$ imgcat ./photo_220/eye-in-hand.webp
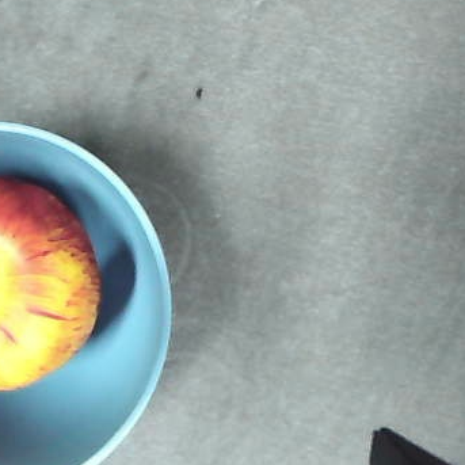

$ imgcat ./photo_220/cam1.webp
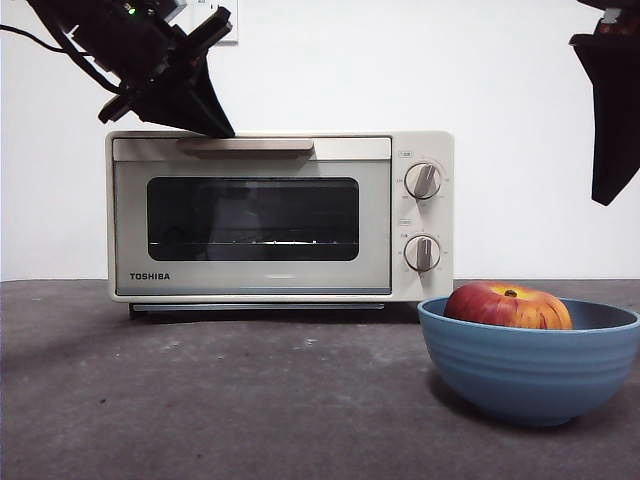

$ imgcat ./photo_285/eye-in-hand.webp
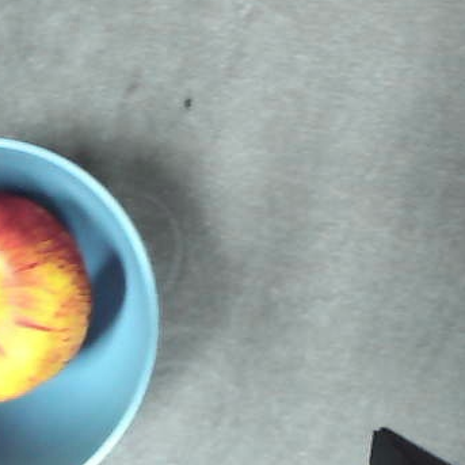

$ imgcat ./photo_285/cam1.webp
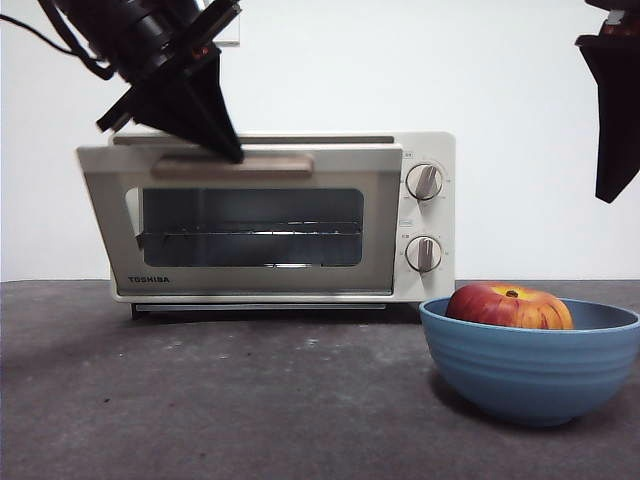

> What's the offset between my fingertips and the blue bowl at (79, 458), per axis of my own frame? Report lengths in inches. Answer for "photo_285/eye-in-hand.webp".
left: 1.1 in / down: 1.7 in / forward: 2.3 in
